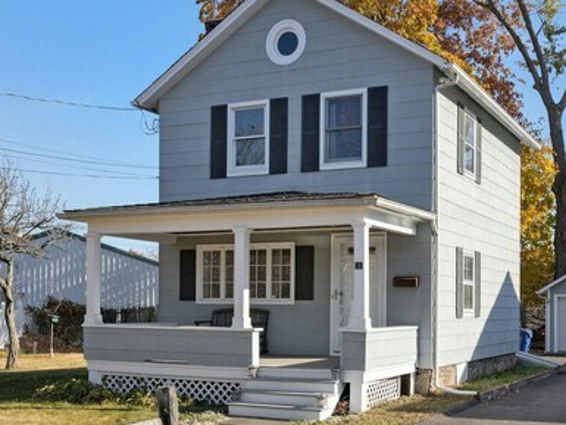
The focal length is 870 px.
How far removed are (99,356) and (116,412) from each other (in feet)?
8.04

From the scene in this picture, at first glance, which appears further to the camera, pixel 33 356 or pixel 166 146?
pixel 33 356

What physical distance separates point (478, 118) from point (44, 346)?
1933 cm

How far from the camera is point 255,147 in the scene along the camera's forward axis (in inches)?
686

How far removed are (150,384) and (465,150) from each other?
7.73 m

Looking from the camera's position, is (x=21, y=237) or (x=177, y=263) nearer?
(x=177, y=263)

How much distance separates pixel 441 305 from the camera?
52.4ft

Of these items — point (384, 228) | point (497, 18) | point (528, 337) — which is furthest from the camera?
point (497, 18)

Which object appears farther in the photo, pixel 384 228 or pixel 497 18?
pixel 497 18

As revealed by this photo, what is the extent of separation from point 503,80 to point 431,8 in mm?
6789

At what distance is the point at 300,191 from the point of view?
16539mm

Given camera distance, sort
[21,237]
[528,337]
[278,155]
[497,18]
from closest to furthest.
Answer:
[278,155], [21,237], [528,337], [497,18]

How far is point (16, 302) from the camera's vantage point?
33899mm

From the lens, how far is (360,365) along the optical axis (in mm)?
13461

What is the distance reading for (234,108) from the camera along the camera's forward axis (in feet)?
57.8

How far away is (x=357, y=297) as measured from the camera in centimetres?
1369

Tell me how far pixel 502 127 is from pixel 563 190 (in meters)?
14.7

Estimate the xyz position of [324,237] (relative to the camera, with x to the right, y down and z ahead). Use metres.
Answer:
(0.79, 0.47, 16.52)

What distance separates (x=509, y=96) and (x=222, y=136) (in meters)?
21.7

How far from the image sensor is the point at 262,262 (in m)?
17.2

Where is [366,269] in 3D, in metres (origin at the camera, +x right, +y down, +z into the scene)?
(1.34, 0.91, 13.80)

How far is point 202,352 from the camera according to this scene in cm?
1469

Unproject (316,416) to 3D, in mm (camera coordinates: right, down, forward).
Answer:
(501, 3017, 12802)
